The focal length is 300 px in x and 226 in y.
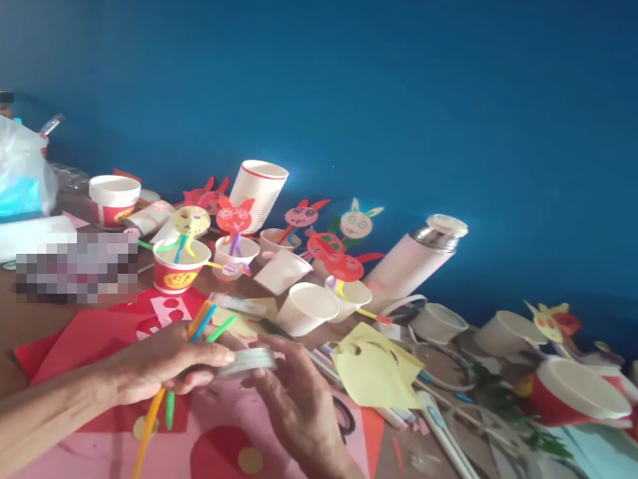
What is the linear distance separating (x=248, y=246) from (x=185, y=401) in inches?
10.32

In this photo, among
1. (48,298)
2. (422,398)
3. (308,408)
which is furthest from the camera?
(422,398)

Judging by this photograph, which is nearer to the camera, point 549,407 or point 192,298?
point 192,298

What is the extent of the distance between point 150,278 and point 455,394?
1.523 ft

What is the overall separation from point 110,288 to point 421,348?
0.469 meters

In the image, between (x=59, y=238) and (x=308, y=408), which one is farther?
(x=59, y=238)

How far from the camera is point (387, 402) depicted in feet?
1.305

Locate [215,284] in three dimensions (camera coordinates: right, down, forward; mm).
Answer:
(-165, 94, 465)

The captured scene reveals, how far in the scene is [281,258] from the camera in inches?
18.55

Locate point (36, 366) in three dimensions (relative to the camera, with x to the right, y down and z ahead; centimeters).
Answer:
(-27.0, 16.3, 26.0)

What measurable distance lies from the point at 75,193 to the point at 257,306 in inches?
17.71

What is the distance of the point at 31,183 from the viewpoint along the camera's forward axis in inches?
14.32

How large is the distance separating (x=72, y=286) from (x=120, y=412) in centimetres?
21.0

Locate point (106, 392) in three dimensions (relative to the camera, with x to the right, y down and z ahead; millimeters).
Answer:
(-159, 151, 216)

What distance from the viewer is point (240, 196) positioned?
43.2cm

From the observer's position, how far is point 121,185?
41.6 cm

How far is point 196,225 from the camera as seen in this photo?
38.3cm

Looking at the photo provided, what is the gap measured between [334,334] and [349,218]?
232 millimetres

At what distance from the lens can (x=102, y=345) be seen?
0.989 feet

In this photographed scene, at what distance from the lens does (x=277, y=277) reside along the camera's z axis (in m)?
0.459

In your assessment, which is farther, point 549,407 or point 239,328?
point 549,407

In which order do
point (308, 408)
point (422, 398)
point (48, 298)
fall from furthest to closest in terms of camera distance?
1. point (422, 398)
2. point (48, 298)
3. point (308, 408)

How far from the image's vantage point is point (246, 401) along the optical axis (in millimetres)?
330
